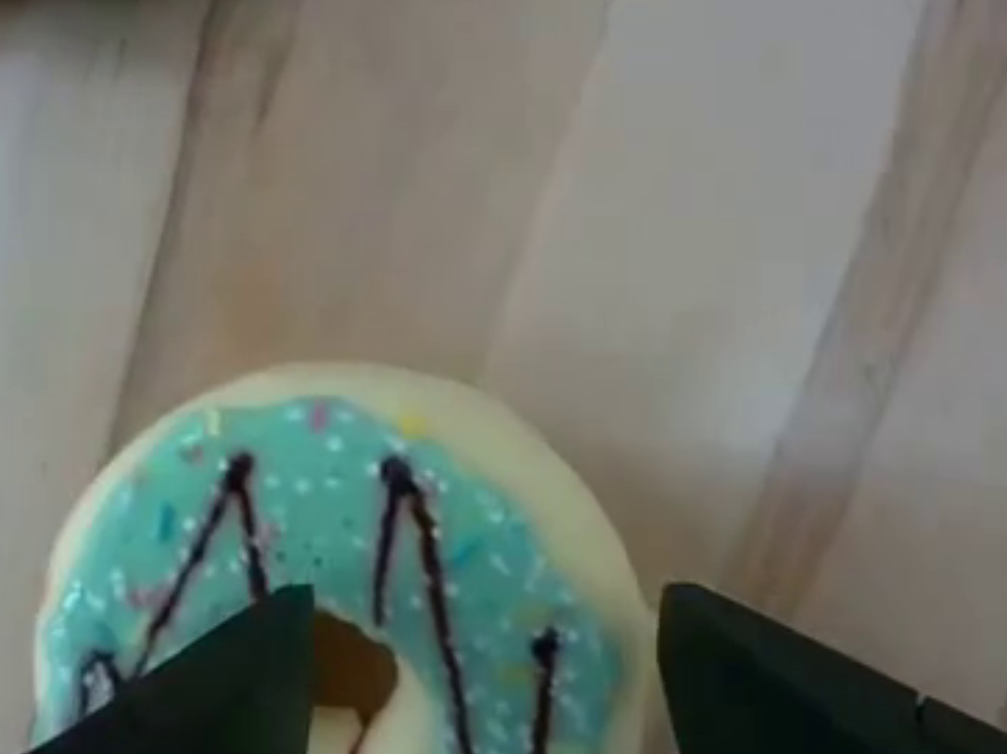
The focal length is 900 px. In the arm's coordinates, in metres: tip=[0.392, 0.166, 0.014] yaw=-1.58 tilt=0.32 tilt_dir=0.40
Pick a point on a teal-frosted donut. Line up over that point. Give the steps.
Teal-frosted donut: pixel (282, 493)
Where the gripper would land: (494, 616)
Offset right in the image ≈ -0.025 m
Offset up in the image ≈ 0.015 m
Image right, in the arm's axes = (cos(yaw), sin(yaw)) = (cos(-1.58), sin(-1.58)) = (-0.009, -1.000)
Image up, in the arm's axes = (-sin(yaw), cos(yaw)) = (1.000, -0.009)
Move = offset right × image right + offset up × image up = -0.025 × (-0.009, -1.000) + 0.015 × (1.000, -0.009) = (0.015, 0.025) m
Goal = tip + move = (0.392, 0.166) + (0.015, 0.025) = (0.407, 0.191) m
Distance to move = √(0.015² + 0.025²) = 0.029 m
Lined up before moving (within 0.02 m)? 0.029 ≥ 0.02, so no
